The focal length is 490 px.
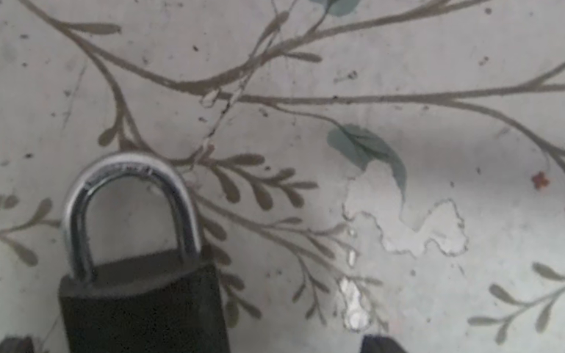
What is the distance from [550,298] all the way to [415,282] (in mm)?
33

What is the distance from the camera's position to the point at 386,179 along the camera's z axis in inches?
4.55

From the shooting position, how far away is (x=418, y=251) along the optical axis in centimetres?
12.2

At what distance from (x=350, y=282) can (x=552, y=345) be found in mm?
52

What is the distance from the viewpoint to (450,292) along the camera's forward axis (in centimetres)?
12.7

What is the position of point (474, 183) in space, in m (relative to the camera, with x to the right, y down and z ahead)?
(0.041, 0.000, 0.121)

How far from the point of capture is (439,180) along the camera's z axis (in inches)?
4.67

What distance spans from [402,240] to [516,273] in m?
0.03

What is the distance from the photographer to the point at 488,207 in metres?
0.12

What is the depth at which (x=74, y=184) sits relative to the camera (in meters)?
0.10

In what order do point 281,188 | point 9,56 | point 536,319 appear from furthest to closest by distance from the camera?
point 536,319 → point 281,188 → point 9,56

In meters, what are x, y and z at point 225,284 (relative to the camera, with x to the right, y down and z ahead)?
(-0.014, 0.022, 0.114)

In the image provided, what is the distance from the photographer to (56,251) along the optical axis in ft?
0.34

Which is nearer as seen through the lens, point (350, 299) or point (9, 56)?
point (9, 56)

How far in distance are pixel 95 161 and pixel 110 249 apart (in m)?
0.02

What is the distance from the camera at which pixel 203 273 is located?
0.10 m

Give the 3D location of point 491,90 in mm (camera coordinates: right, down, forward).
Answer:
(44, -19, 116)

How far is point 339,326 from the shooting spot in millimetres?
123

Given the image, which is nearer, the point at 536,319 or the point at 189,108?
the point at 189,108

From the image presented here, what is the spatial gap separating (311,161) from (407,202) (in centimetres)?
2.4

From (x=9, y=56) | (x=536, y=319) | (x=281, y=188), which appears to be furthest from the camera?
(x=536, y=319)
